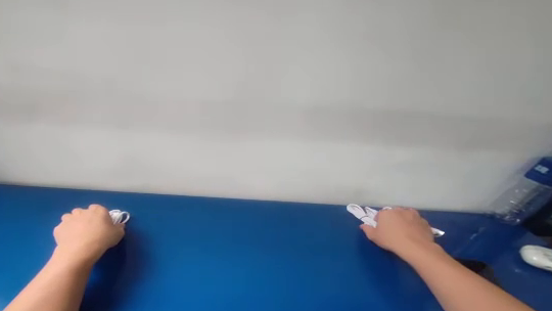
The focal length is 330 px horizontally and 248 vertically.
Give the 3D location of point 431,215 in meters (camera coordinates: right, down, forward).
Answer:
(0.305, 0.170, 0.720)

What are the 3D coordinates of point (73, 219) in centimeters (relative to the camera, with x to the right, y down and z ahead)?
(-27.9, 11.5, 39.6)

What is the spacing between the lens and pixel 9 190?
0.55 metres

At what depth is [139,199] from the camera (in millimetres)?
582

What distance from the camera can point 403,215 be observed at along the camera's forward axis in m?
0.52

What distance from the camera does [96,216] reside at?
1.292 ft

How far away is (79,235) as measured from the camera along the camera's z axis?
351 mm

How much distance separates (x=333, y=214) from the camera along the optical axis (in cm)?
62.3

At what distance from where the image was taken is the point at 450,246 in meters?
0.75

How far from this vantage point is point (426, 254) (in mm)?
452

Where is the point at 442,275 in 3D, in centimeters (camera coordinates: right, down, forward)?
(19.8, 19.6, 41.6)

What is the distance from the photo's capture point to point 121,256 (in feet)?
1.43
